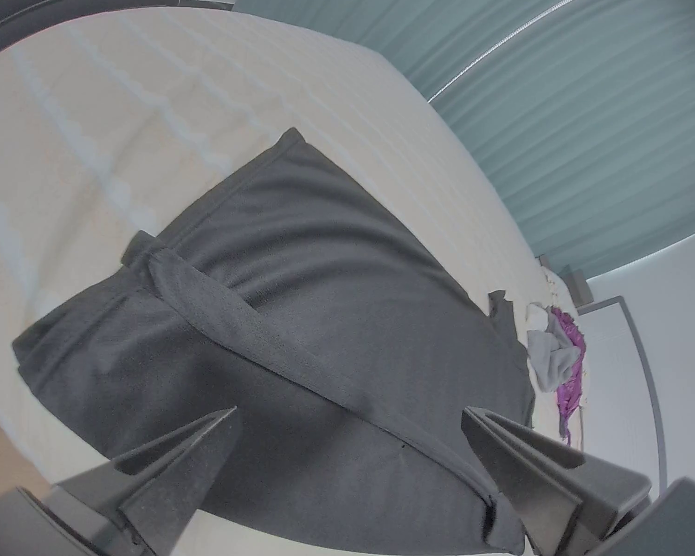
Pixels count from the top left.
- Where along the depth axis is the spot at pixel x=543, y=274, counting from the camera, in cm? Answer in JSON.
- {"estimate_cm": 117.2}
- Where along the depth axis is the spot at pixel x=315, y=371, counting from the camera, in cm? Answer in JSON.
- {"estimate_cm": 15.4}
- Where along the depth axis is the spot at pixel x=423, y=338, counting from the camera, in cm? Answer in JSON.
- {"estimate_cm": 23.8}
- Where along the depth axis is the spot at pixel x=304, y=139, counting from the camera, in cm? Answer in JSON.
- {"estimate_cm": 23.9}
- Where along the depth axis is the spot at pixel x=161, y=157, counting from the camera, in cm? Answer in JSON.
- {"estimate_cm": 14.3}
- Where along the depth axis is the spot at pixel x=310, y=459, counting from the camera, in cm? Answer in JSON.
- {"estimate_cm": 12.6}
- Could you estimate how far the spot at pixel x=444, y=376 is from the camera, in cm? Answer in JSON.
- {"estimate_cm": 23.6}
